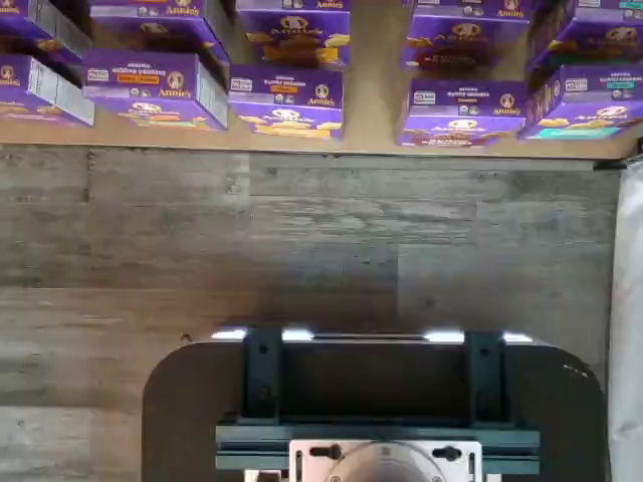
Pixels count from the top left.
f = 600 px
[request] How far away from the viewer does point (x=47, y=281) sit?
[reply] Looks like 1.02 m.
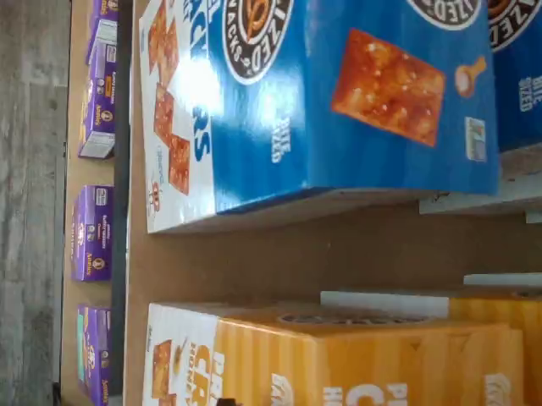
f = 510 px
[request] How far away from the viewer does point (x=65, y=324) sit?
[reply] Looks like 0.91 m.
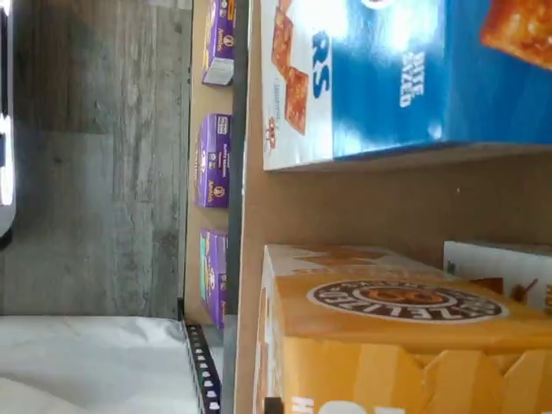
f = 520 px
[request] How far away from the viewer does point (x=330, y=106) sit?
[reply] Looks like 0.19 m.
